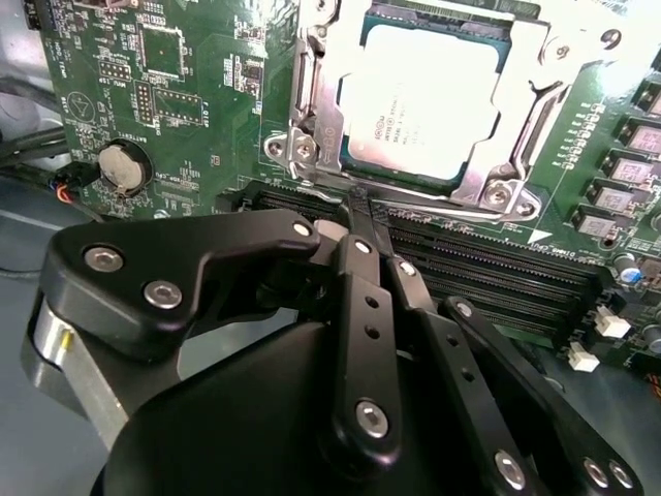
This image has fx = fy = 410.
How far away from the viewer does point (242, 257) sit? Around 0.092 m.
Work out how far point (399, 224) is from the camera's viewpoint. Around 0.160 m.
Check whether the distance from the camera to point (530, 101) is below 0.069 m. No.
Seen from the camera, which is farther off, point (372, 96) or point (514, 405)? Point (372, 96).
Point (242, 157) vs point (481, 398), which is nearer the lens? Point (481, 398).
If you stretched a string from point (242, 257) straight to point (481, 398), how long would it be? Around 0.058 m.
Determine the distance from point (242, 157) to point (514, 405). Around 0.125 m.
